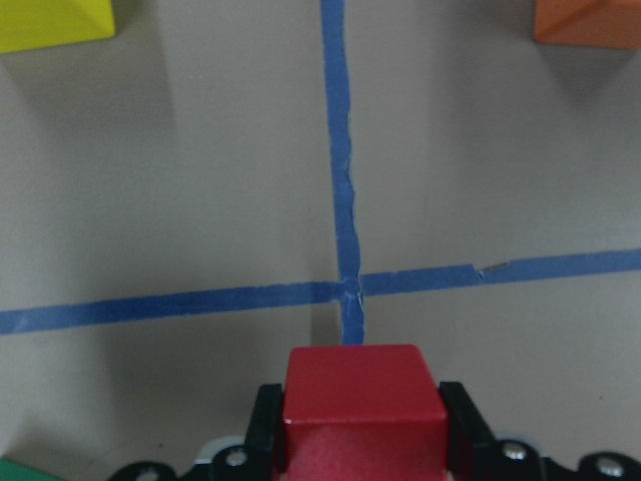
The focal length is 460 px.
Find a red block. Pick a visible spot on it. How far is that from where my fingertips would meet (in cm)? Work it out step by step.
Where the fingertips would meet: pixel (359, 409), depth ≈ 16.0 cm
Red block: pixel (366, 415), depth ≈ 13.3 cm
Ahead = object depth − fingertip depth = 13.3 − 16.0 = -2.7 cm
Right of the fingertips ≈ 0.0 cm
Down from the fingertips ≈ -0.8 cm
Straight-line distance = √(ahead² + right² + down²) = √((-2.7)² + 0.0² + (-0.8)²) = 2.8 cm
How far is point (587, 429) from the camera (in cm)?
21.7
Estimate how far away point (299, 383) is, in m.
0.15
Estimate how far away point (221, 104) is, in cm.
18.8
